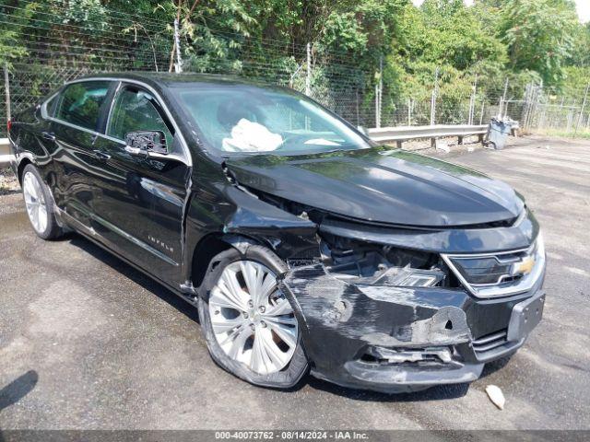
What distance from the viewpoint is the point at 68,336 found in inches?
132

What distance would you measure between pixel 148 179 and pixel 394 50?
16.7 metres

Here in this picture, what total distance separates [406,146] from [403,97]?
9.88 feet

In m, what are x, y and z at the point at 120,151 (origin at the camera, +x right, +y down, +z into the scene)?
(-1.23, -0.49, 3.68)

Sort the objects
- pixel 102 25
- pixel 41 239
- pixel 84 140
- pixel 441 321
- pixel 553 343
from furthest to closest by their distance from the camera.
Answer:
pixel 102 25
pixel 41 239
pixel 84 140
pixel 553 343
pixel 441 321

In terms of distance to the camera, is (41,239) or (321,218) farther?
(41,239)

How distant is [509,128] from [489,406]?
1413 cm

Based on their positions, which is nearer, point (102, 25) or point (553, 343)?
point (553, 343)

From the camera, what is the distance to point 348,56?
617 inches

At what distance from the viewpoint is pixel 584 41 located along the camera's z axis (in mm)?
66750

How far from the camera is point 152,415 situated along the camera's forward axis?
8.48 ft

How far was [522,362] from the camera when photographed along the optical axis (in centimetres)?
322

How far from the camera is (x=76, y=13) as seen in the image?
9.26 m

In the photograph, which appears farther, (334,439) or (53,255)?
(53,255)

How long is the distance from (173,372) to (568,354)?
2479 mm

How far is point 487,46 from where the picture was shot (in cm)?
2420

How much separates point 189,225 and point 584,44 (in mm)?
79131

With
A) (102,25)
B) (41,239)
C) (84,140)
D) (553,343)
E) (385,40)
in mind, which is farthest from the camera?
(385,40)

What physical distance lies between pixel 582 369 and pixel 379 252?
161 centimetres

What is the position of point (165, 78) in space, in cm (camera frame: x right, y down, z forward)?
(-95, -104, 381)

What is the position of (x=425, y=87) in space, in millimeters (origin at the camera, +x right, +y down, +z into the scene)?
(5060, -5167, 20219)

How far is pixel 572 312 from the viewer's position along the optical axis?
157 inches

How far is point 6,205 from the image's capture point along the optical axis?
646 cm
